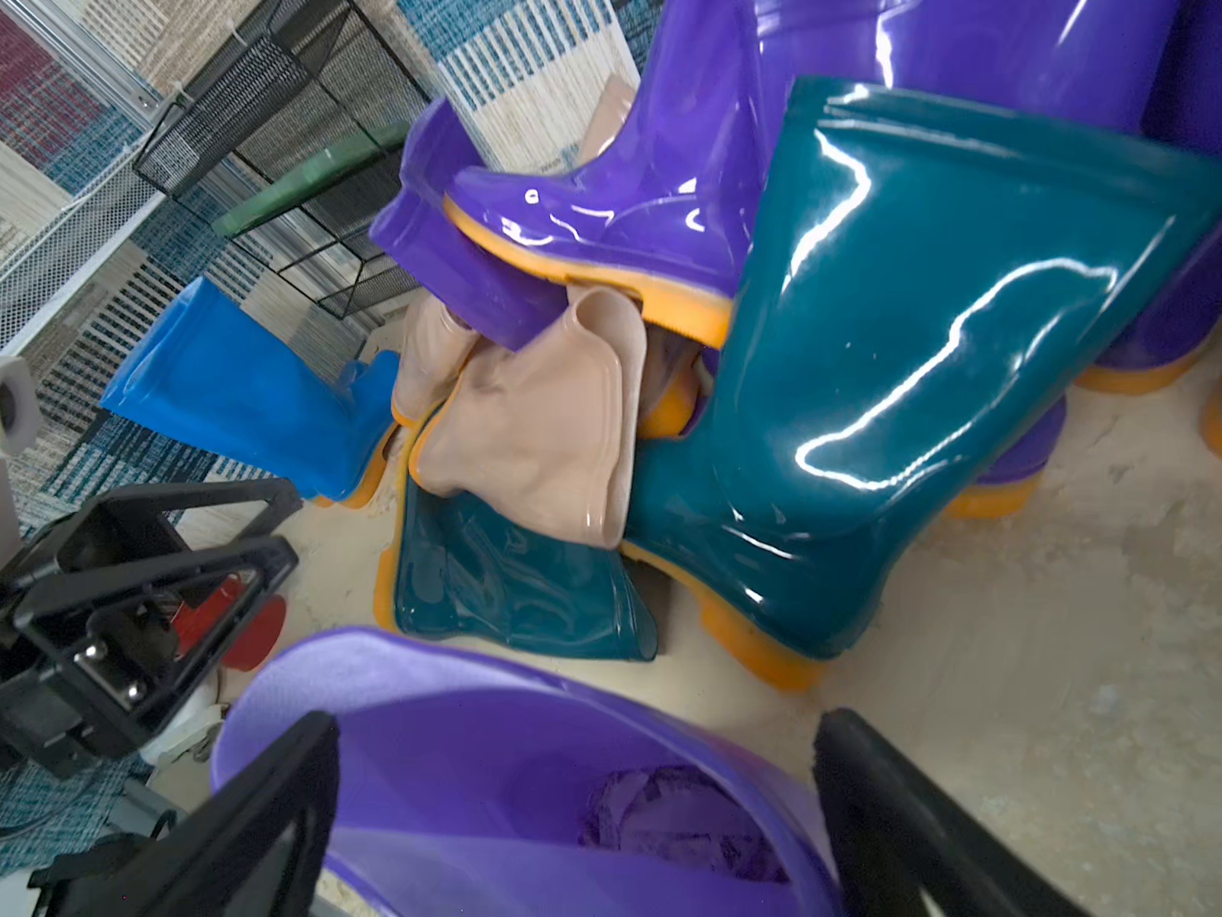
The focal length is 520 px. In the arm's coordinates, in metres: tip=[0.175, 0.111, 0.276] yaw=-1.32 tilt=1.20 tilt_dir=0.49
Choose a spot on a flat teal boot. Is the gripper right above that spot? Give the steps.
Flat teal boot: at (512, 587)
Where the gripper would land: (834, 847)
Error right in the picture ≈ -0.202 m
Error up in the picture ≈ 0.168 m
Picture right, in the arm's axes = (cos(yaw), sin(yaw)) = (cos(-1.32), sin(-1.32)) = (0.248, -0.969)
Picture up, in the arm's axes = (-sin(yaw), cos(yaw)) = (0.969, 0.248)
Move = error right × picture right + error up × picture up = -0.202 × (0.248, -0.969) + 0.168 × (0.969, 0.248) = (0.113, 0.237) m
Goal = tip + move = (0.175, 0.111) + (0.113, 0.237) = (0.288, 0.348) m
Distance to move = √(0.113² + 0.237²) = 0.263 m
Lined up (within 0.02 m)? 0.263 ≥ 0.02, so no
